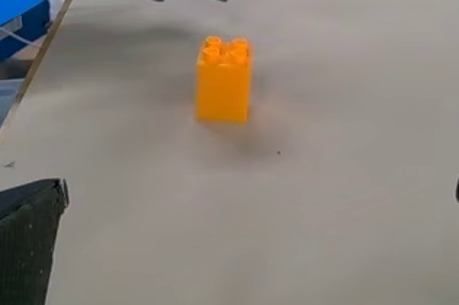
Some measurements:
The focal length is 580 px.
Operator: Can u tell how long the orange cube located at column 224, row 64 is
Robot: 45 mm.
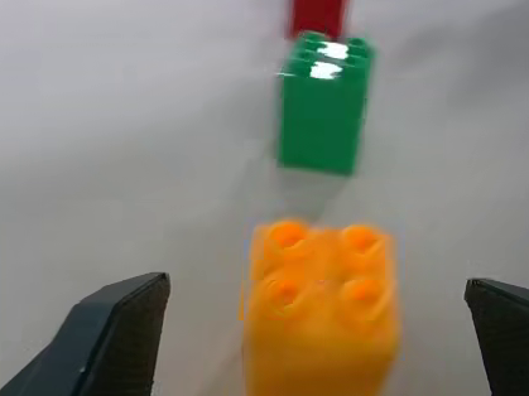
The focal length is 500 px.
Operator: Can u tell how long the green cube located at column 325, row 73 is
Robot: 47 mm.
